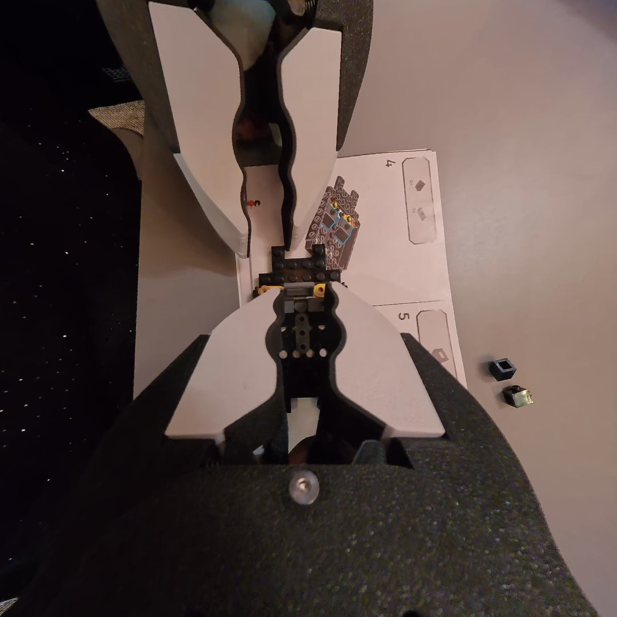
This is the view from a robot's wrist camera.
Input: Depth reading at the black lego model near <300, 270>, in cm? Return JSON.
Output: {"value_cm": 15.5}
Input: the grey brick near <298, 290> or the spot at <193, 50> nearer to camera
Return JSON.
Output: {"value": "spot at <193, 50>"}
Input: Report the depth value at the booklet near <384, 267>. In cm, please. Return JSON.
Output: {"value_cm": 15.9}
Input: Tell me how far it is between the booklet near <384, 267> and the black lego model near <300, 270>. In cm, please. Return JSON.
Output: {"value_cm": 5.1}
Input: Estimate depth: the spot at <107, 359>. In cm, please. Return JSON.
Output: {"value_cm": 16.0}
